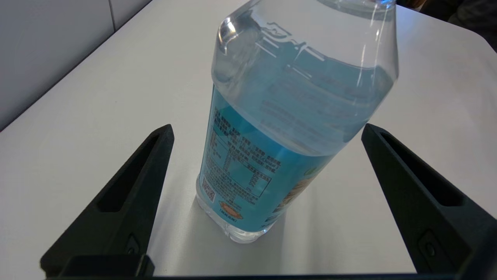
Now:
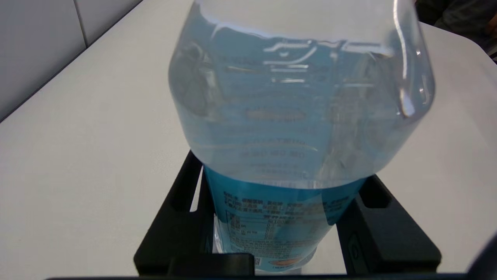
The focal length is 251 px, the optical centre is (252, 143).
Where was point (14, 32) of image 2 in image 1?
[62, 15]
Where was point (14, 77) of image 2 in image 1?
[60, 53]
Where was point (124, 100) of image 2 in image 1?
[147, 76]
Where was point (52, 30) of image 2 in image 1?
[89, 15]
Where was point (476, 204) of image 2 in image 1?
[456, 178]
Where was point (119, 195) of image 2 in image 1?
hidden
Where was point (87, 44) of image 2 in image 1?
[115, 29]
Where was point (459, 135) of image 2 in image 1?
[450, 119]
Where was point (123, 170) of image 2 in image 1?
[146, 131]
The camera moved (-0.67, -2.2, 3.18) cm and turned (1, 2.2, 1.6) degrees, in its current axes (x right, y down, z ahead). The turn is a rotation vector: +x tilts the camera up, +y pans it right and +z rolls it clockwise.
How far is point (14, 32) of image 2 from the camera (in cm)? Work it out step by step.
Same point in image 1: (62, 15)
Lens distortion: small
With the camera's turn undone = (62, 15) rotated by (-1, -2.2, -1.6) degrees = (45, 22)
Shift in x = 45 - 14 = 31 px
Pixels from centre = 45 - 252 = -207 px
Depth = (focal length · move right - pixels from centre · move ahead) / shift = (251 · (-0.67) - (-207) · 3.18) / 31 = (-168.17 - (-658.26)) / 31 = 490.09 / 31 = 15.8 cm
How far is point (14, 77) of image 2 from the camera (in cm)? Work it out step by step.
Same point in image 1: (60, 53)
Lens distortion: small
With the camera's turn undone = (60, 53) rotated by (-1, -2.2, -1.6) degrees = (43, 61)
Shift in x = 43 - 14 = 29 px
Pixels from centre = 43 - 252 = -209 px
Depth = (focal length · move right - pixels from centre · move ahead) / shift = (251 · (-0.67) - (-209) · 3.18) / 29 = (-168.17 - (-664.62)) / 29 = 496.45 / 29 = 17.1 cm
